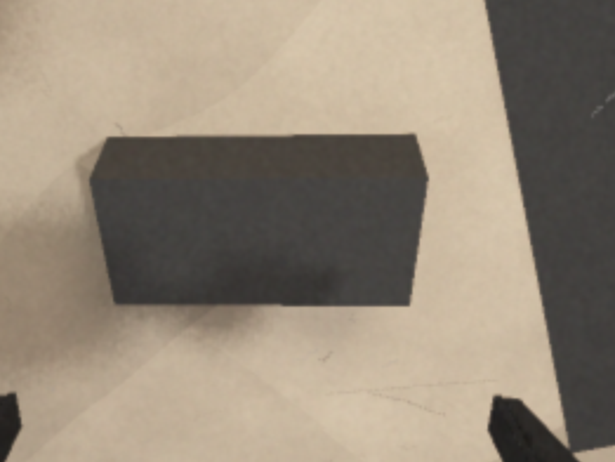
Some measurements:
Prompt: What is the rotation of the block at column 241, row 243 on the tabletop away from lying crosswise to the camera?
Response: 1 deg.

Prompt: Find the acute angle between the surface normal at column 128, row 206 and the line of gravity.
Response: 0 deg.

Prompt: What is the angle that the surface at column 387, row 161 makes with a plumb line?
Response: 0 deg.

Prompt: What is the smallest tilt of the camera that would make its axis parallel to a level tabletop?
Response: 55 deg.

